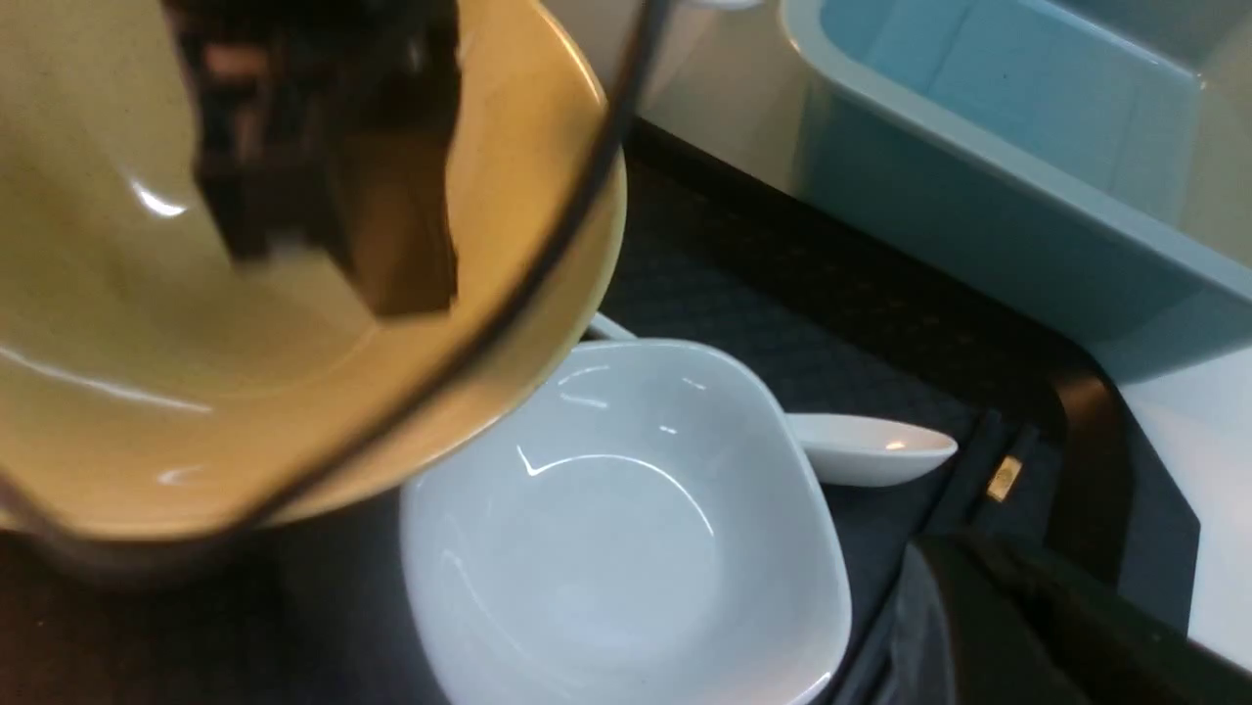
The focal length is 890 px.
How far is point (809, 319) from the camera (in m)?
0.363
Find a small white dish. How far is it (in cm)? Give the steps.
Position in the image: (628, 576)
Edge pixels: (400, 522), (830, 522)
Size in the image = 830 − 400 = 430 px
True size ≈ 13.3 cm
Depth = focal length × true size ÷ size in the image = 890 × 13.3 ÷ 430 = 27.5 cm
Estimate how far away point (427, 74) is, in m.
0.184
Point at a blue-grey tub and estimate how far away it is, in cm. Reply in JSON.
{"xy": [1028, 128], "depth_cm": 45.8}
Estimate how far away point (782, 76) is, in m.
0.439
